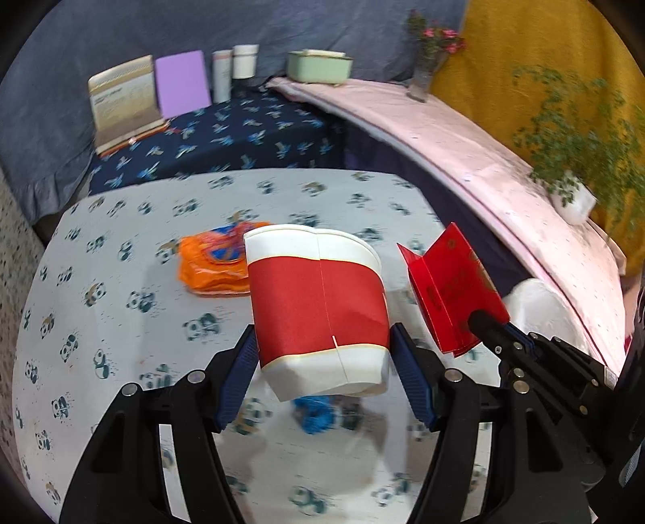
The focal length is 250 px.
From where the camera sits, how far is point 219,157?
47.8 cm

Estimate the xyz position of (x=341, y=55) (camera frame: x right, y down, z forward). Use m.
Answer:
(0.060, -0.679, 0.607)

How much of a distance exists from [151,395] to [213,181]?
33.8cm

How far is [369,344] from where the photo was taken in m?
0.10

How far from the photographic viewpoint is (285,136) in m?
0.57

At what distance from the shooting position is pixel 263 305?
0.10 metres

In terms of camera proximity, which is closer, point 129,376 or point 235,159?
point 129,376

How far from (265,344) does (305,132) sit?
639 millimetres

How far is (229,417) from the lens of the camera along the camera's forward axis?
0.07 metres

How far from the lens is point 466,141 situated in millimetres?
599

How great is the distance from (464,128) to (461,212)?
455 mm

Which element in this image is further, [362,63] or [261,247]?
[362,63]

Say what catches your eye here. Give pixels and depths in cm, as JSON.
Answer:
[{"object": "cup", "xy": [319, 306], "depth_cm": 10.5}, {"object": "panda cloth", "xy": [121, 323], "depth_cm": 18.8}, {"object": "orange wrapper", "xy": [210, 266], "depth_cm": 23.5}, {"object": "blue scrap", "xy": [317, 415], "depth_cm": 16.1}]

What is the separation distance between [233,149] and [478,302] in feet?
1.78

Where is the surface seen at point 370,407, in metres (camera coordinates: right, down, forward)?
(0.041, 0.126, 0.186)

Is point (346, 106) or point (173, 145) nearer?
point (173, 145)

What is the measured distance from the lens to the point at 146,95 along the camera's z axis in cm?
46.9

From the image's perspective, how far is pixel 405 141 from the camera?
458mm
